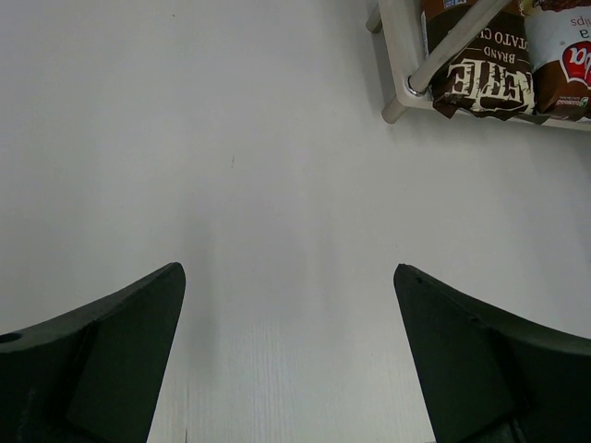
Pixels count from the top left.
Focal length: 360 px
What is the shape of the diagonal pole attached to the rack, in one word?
Cylindrical
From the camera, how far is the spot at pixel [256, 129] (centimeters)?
43
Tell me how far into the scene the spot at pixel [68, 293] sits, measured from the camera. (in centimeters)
32
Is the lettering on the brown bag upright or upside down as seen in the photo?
Upside down
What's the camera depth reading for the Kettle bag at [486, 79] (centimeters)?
42
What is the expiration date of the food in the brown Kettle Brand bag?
The expiration date cannot be determined from this photo.
